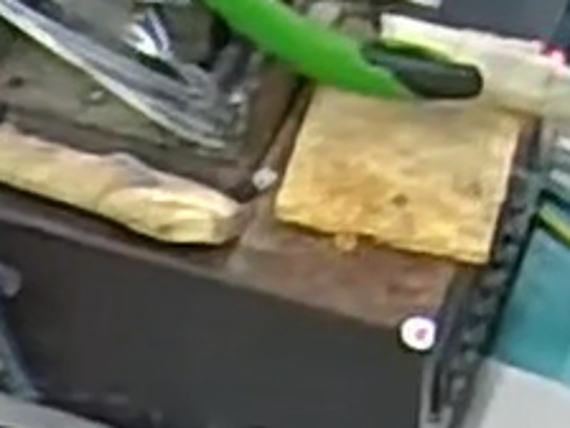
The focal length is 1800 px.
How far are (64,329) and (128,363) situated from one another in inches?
0.60

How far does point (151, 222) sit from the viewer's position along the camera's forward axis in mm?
341

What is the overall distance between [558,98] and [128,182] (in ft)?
0.279

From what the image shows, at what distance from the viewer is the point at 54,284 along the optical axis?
37.8cm

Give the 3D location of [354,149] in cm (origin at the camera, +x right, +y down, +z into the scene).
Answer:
(1.4, -1.3, 35.3)

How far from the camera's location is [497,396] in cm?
40.7

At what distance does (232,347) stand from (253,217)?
3.5cm

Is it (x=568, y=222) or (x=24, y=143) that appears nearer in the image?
(x=24, y=143)

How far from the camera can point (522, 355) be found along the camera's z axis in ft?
1.403

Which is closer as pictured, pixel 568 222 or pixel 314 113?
pixel 314 113

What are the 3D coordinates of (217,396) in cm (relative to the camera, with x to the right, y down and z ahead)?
(-1.4, 3.8, 37.6)

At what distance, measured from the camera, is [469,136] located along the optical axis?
0.355m

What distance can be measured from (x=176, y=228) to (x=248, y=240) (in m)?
0.016

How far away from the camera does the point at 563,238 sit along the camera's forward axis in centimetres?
43.6

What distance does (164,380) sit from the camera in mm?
379

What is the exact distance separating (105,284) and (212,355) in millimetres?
27

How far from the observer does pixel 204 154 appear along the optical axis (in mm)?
357

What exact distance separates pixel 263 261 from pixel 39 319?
0.063m

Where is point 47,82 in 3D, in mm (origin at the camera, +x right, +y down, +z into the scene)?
(-49, -27, 372)

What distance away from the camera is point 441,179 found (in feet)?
1.144

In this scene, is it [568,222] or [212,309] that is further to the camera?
[568,222]
